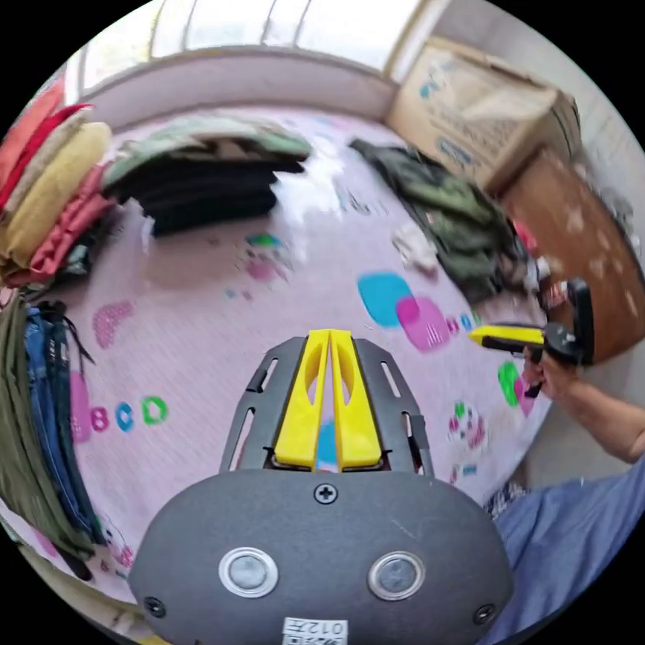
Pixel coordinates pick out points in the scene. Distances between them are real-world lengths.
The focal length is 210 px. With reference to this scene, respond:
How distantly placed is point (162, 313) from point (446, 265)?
66.0cm

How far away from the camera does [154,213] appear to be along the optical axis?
291 millimetres

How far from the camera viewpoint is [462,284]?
490 mm

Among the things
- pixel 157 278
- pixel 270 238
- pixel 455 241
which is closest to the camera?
pixel 157 278

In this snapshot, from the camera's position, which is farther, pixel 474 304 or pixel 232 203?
pixel 474 304

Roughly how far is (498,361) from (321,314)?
0.500m

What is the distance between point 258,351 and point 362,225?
1.329 feet

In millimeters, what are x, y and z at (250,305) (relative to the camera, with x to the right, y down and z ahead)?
(-117, -30, 331)

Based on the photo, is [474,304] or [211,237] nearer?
[211,237]

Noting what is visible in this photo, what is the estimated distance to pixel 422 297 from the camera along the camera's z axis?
1.472ft

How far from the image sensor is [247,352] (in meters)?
0.297

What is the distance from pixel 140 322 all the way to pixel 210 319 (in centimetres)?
12.7

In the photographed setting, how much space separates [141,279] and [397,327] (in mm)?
494

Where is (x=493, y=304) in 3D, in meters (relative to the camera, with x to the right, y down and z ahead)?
(0.548, -0.067, 0.541)

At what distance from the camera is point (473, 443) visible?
317mm

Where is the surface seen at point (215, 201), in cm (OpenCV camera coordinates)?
(-20.8, -24.1, 34.4)

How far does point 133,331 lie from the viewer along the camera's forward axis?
0.253 meters

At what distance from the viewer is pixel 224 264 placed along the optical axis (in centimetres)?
35.2

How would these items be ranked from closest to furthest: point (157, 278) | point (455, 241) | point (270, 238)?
1. point (157, 278)
2. point (270, 238)
3. point (455, 241)

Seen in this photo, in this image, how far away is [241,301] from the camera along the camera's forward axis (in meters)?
0.330

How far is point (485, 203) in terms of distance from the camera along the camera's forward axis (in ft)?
1.644

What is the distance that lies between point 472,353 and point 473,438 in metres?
0.197

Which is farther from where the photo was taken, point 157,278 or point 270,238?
point 270,238
